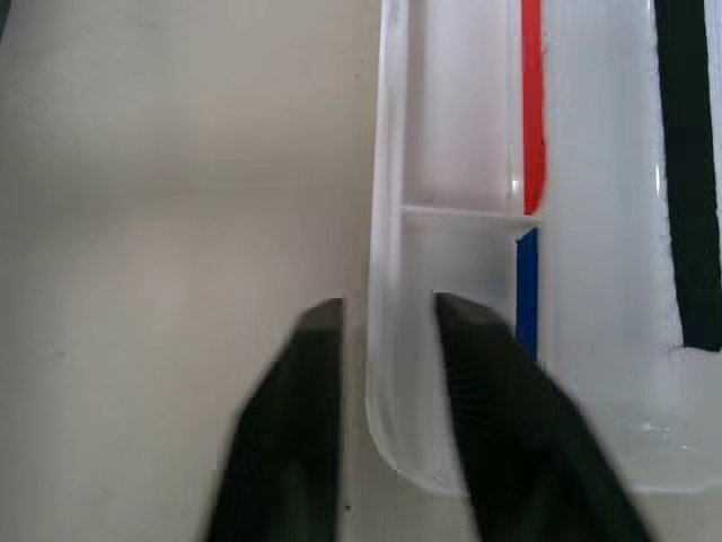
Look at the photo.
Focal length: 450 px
Could you estimate how far point (319, 159) is from the camera, in centimeters? Use a full sentence. The distance between the lens and point (319, 159) is 12.4 centimetres.
Distance between point (210, 97) and point (684, 230) please
Give it in centimeters. Use a full sentence. Taking depth into account, point (210, 97) and point (684, 230) are 13.9 centimetres apart.
How far do you reckon point (678, 141) is from point (319, 159), in centimeters? Use a full sentence. The vector from point (678, 141) to point (319, 159) has a length of 10.2 centimetres.
How far away from the viewer does point (684, 230) sit, in centimeters? Use a full sentence. Along the camera's viewing axis, point (684, 230) is 12.2 centimetres out.
Work out how far point (689, 230) is from the camera's viewpoint. Give it in centimeters. Use a full sentence. The estimated depth of point (689, 230) from the camera is 12.1 centimetres.
Please report the distance between the lens and point (85, 29). Give it in centimeters. Use a full sentence. The z-distance from the camera to point (85, 29) is 12.6 centimetres.
